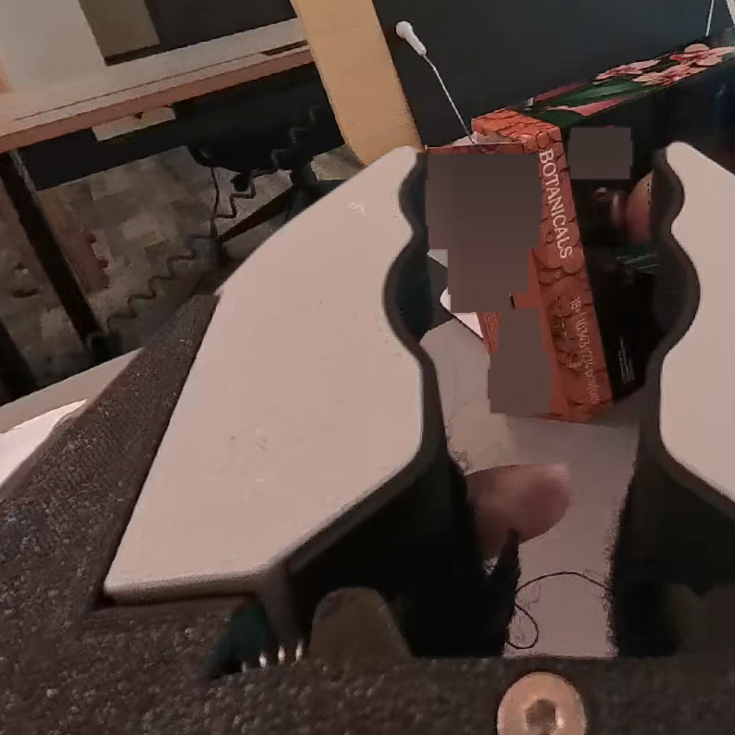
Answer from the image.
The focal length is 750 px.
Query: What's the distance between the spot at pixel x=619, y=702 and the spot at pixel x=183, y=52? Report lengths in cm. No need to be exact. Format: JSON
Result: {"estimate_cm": 238}
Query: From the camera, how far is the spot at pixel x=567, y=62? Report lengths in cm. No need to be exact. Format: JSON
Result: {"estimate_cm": 48}
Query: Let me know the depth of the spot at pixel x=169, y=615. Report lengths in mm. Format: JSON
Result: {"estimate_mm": 71}
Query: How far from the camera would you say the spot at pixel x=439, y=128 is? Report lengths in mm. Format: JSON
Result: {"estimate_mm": 474}
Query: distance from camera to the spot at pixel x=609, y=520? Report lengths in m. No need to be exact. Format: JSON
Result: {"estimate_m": 0.40}
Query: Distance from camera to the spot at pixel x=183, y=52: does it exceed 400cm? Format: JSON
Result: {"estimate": false}
